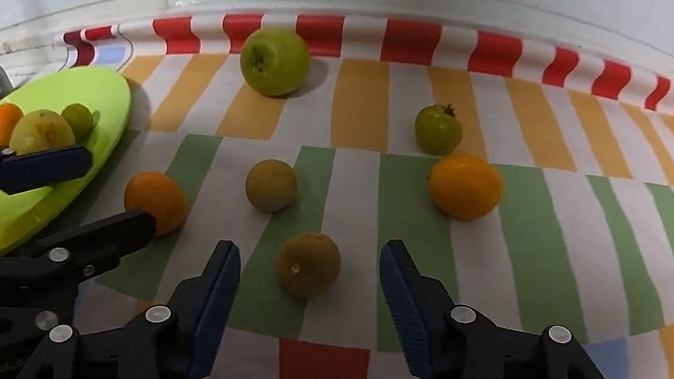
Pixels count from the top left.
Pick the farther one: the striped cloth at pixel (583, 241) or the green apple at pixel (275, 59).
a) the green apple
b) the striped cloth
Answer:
a
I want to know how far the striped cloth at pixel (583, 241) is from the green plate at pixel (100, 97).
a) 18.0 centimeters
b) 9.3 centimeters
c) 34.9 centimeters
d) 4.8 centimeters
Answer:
c
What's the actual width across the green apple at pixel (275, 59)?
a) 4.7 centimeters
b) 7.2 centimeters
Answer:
a
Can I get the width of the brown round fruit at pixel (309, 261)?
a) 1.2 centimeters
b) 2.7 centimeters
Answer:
b
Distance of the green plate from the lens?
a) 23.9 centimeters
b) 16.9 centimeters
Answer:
a
